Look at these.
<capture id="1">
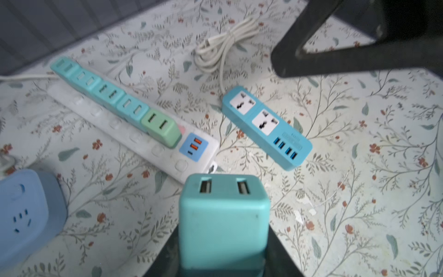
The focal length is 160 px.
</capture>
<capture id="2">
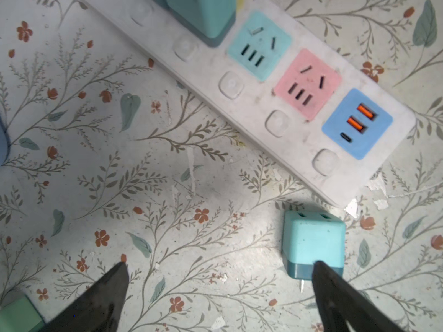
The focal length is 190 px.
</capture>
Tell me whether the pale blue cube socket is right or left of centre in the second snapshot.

right

